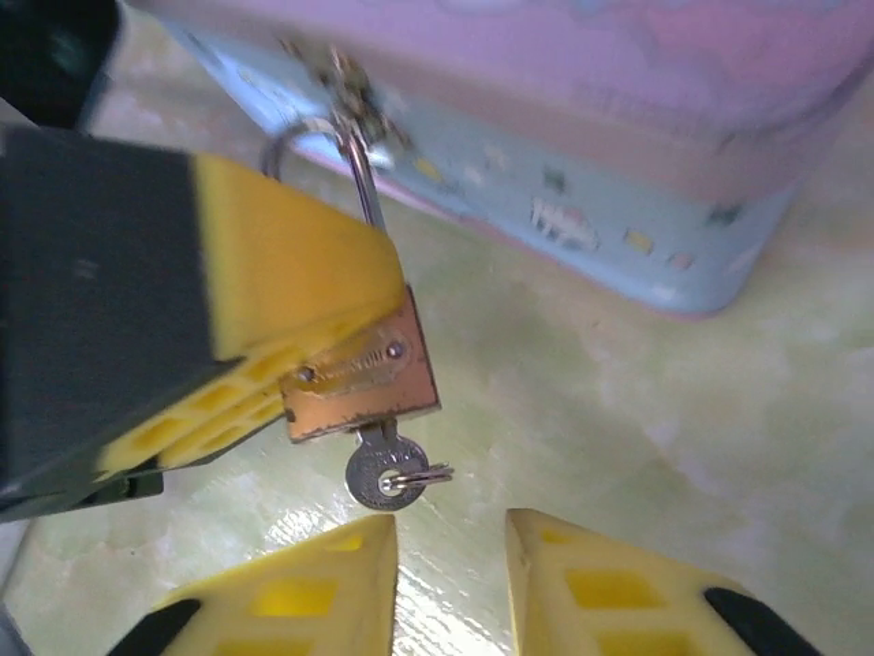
Vertically, in the gripper's view, how far is the pale blue cartoon tin located at <642, 123> from the jaws' center line? Reply in plain English.
=> It's 3 in up.
For the gripper to line up with the thin silver shackle located at <366, 178>, what vertical move in the tool frame is needed? Reply in plain English.
=> Moving 2 in up aligns it.
Relative to the gripper, is the tiny brass-gold padlock located at <362, 387> on the left? Answer yes or no.
=> Yes.
Given the wrist camera frame, should the end effector be moved up or down to point directly at the tiny brass-gold padlock located at <362, 387>? Reply in plain English.
=> Up from the camera's view.
What's the left-right separation from the fingertips to the pale blue cartoon tin located at <642, 123>? Reply in plain English.
=> Best guess: 1 in to the right.
The small grey metal key located at <383, 473> - right of the hand or not? Answer yes or no.
=> No.
Is the thin silver shackle located at <366, 178> positioned to the left or right of the gripper in this frame? Reply in plain English.
=> left
